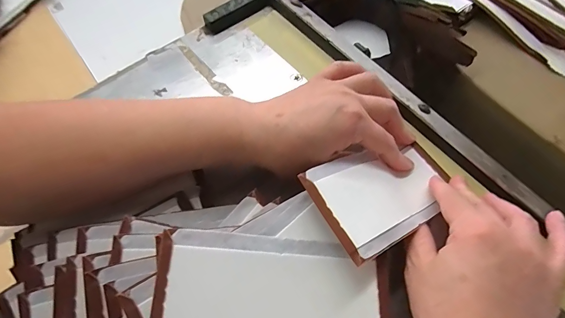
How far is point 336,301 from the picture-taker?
22.7cm

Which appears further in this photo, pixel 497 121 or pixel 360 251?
pixel 497 121

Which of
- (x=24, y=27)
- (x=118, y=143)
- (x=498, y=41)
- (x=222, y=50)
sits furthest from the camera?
(x=24, y=27)

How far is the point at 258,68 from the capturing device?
354 millimetres

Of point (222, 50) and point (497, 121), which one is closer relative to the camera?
point (222, 50)

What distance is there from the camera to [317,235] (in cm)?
24.0

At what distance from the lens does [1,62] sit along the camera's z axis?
772 mm

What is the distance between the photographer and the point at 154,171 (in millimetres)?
257

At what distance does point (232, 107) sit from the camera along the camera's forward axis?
0.250m

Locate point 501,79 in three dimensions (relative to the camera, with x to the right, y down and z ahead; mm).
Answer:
(340, -123, 549)

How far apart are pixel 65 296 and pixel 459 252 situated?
258mm

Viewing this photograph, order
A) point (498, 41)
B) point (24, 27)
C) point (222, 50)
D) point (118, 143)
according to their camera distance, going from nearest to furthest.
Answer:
point (118, 143) → point (222, 50) → point (498, 41) → point (24, 27)

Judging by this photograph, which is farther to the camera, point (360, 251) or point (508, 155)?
point (508, 155)

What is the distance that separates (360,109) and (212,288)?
0.160m

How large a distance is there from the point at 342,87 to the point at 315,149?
0.198 feet

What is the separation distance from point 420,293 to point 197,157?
0.172m

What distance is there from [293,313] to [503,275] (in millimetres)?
125

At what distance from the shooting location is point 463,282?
0.205 meters

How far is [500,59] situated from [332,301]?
1.726 feet

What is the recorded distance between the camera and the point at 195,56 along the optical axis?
1.175 ft

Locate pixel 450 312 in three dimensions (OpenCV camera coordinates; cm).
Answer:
(9.6, 8.7, 20.1)

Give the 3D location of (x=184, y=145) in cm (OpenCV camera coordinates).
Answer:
(-6.8, -0.9, 24.3)

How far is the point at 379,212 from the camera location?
249 mm
